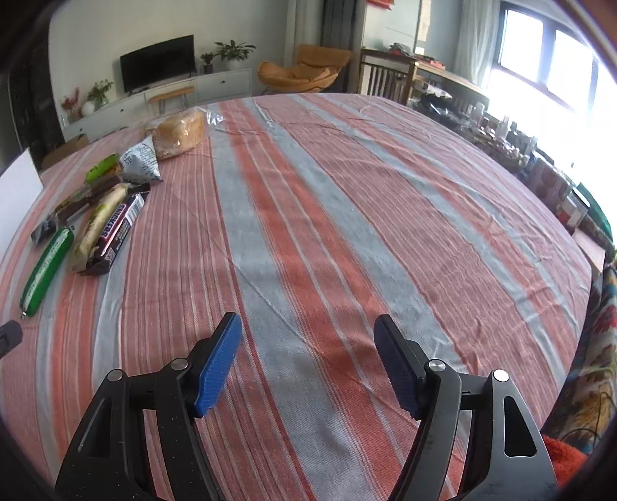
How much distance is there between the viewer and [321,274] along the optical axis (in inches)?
5.90

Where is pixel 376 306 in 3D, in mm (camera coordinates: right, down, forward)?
(42, 31, 136)

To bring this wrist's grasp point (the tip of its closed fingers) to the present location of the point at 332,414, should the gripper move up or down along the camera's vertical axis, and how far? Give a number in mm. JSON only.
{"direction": "down", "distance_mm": 40}

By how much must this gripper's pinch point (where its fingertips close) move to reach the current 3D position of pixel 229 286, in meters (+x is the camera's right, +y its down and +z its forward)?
(-0.047, -0.017, 0.011)

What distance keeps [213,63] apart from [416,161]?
274.5 cm

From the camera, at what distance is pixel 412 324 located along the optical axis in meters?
0.129

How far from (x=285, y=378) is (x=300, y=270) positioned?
0.068 meters

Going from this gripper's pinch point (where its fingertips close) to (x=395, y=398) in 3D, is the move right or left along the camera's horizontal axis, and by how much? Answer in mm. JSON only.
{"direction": "right", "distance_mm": 45}

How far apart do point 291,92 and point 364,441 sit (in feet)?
6.553

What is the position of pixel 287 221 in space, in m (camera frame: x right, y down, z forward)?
(-0.013, -0.026, 0.181)

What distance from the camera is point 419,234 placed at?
18.0cm

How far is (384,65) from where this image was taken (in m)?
1.606

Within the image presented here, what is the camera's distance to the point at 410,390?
0.218ft

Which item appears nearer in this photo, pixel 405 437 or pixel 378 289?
pixel 405 437

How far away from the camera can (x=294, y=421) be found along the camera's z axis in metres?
0.093

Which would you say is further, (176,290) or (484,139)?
(484,139)

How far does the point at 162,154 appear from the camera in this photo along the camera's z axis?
0.220 metres

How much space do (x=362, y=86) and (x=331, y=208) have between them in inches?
93.35

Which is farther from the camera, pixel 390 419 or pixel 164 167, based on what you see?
pixel 164 167

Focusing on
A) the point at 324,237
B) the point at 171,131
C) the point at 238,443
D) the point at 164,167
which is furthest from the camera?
the point at 164,167

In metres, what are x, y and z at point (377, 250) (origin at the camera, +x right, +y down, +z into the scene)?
(0.052, -0.004, 0.166)

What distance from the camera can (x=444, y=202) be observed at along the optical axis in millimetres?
215

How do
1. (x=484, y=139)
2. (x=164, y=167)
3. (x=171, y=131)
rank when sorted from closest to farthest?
(x=171, y=131) → (x=164, y=167) → (x=484, y=139)

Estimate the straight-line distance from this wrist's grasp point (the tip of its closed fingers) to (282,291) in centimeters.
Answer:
2.4

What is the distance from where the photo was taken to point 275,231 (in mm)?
173

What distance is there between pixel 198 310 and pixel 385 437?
0.123 metres

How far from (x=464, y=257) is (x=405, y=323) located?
91 mm
